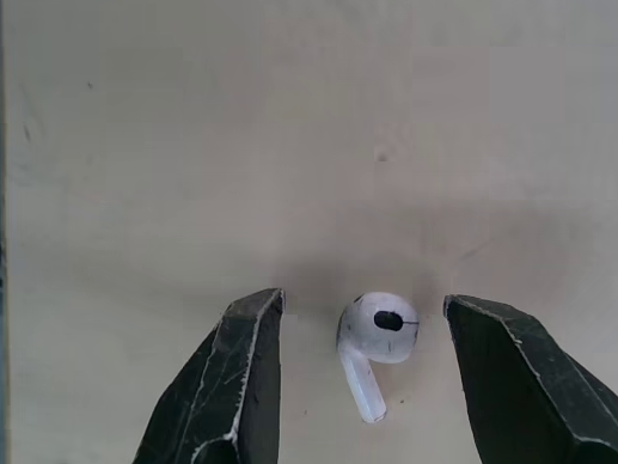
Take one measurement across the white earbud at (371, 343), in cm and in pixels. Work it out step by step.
True span ~ 2.3 cm
Edges: (352, 391), (392, 294)
Apparent span = sqrt((392 - 352)**2 + (391 - 294)**2) = 105 px
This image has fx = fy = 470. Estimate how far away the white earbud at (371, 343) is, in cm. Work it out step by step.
Depth = focal length * true span / apparent span = 470 * 2.3 / 105 = 10.3 cm
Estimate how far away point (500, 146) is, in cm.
9.6
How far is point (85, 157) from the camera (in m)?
0.094
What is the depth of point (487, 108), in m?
0.094
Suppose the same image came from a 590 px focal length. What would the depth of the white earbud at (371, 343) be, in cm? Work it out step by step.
Depth = focal length * true span / apparent span = 590 * 2.3 / 105 = 12.9 cm
